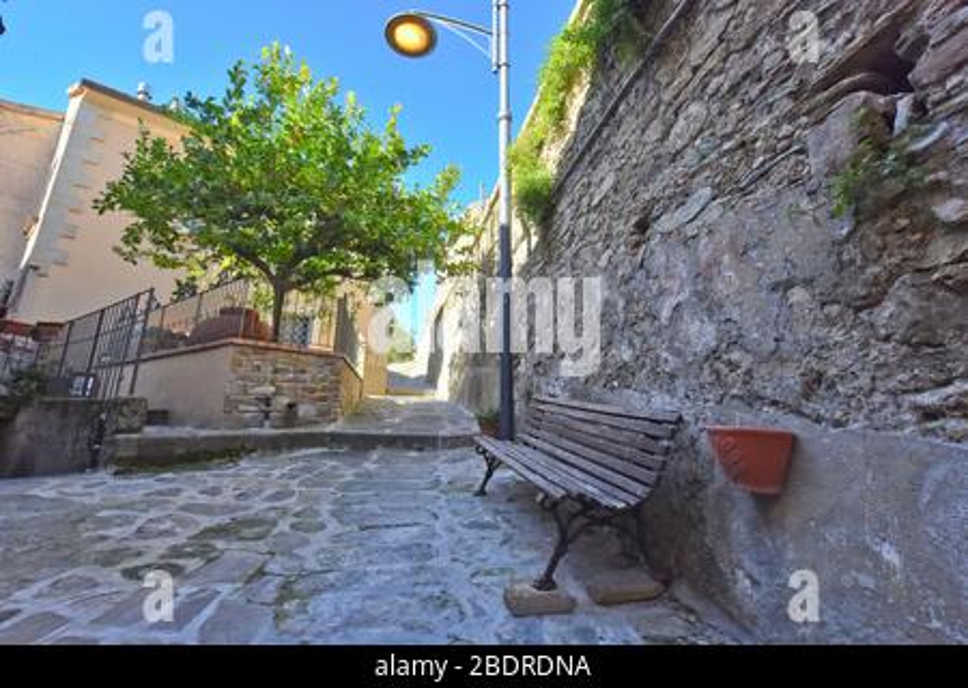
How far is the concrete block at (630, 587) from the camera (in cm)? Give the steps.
Edge pixels: (586, 591), (662, 583)
Real span ≈ 36.1 cm
Span in pixels = √((662 − 586)² + (591 − 583)²) = 76 px
Focal length ≈ 450 px
Distance from the camera = focal length × real span ÷ span in pixels = 450 × 36.1 ÷ 76 = 213.8 cm
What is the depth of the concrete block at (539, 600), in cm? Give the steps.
Edge pixels: (503, 599), (575, 599)
Real span ≈ 31.5 cm
Span in pixels = 575 − 503 = 72 px
Distance from the camera = focal length × real span ÷ span in pixels = 450 × 31.5 ÷ 72 = 196.9 cm
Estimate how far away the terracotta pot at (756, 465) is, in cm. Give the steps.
Edge pixels: (709, 441), (796, 441)
Real span ≈ 32.5 cm
Span in pixels = 796 − 709 = 87 px
Distance from the camera = focal length × real span ÷ span in pixels = 450 × 32.5 ÷ 87 = 168.1 cm
